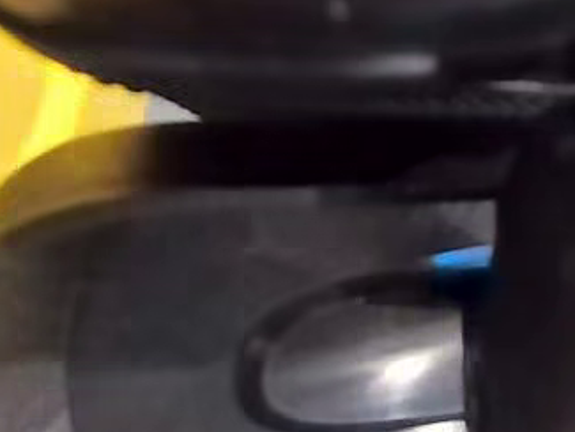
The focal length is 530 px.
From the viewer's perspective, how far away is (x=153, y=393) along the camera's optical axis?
0.105 m

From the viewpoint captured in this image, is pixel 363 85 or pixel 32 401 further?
pixel 32 401

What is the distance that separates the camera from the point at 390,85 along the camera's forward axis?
0.176ft

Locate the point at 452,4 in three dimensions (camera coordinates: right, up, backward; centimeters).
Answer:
(1.4, 1.8, -4.5)

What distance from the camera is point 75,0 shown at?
54mm

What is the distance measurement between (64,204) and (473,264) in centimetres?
6.1

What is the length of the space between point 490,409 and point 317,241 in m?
0.037

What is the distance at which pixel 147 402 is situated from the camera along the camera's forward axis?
0.106 meters

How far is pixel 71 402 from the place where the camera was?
0.106m

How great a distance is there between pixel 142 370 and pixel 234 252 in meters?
0.033

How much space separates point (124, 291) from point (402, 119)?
5.4 centimetres

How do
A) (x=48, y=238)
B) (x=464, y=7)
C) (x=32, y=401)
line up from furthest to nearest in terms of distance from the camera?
(x=32, y=401) → (x=48, y=238) → (x=464, y=7)

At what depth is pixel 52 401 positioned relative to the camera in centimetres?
10.4

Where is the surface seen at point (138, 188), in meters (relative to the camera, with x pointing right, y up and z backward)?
(-0.018, 0.003, -0.072)

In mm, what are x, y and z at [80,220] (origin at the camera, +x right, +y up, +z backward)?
(-26, -1, -73)

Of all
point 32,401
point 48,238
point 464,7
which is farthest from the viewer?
point 32,401

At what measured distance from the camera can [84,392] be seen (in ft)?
0.345

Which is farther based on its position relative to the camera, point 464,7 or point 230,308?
point 230,308

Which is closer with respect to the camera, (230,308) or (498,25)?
(498,25)

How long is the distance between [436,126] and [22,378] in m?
0.081

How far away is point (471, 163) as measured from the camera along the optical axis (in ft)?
0.234

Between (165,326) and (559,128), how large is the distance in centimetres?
7.3

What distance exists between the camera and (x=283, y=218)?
8.4cm
